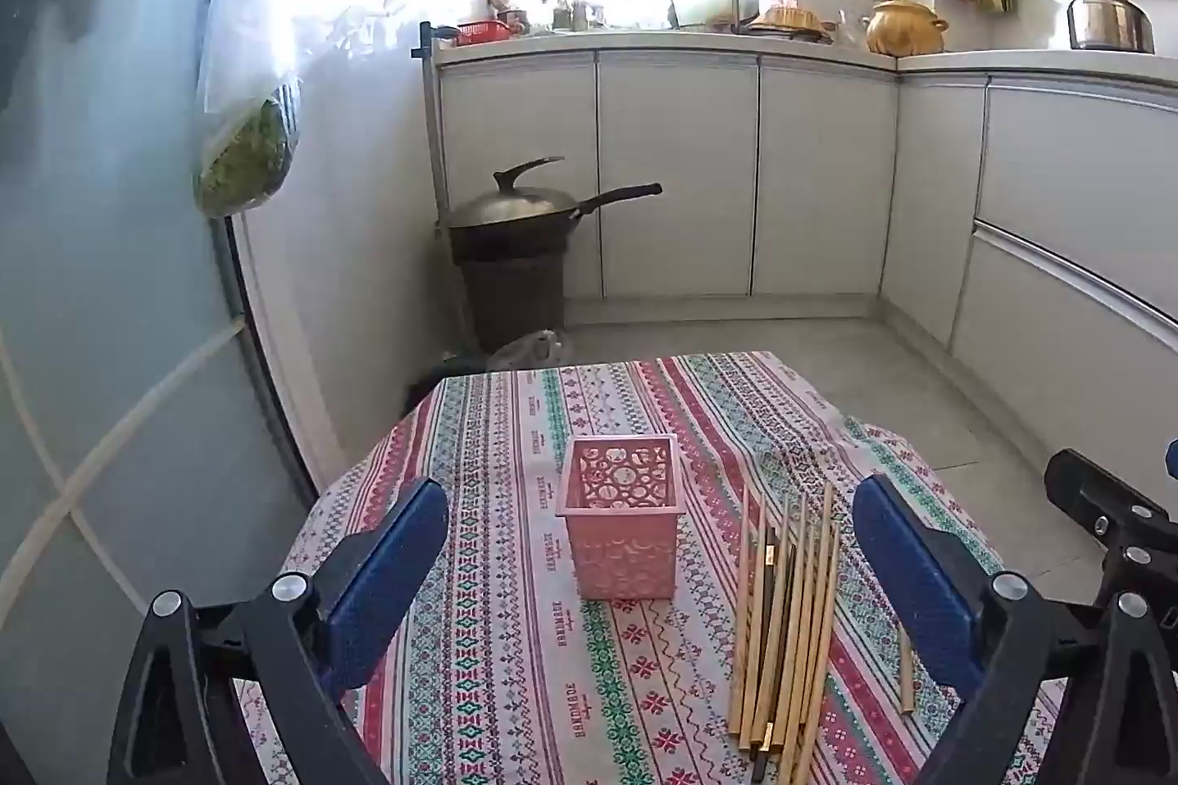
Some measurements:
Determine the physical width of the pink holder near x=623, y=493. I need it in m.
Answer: roughly 0.068 metres
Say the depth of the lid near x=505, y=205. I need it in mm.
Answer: roughly 970 millimetres
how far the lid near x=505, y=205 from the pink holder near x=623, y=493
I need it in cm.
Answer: roughly 77.5 centimetres
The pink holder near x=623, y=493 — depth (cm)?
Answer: roughly 36.2 centimetres
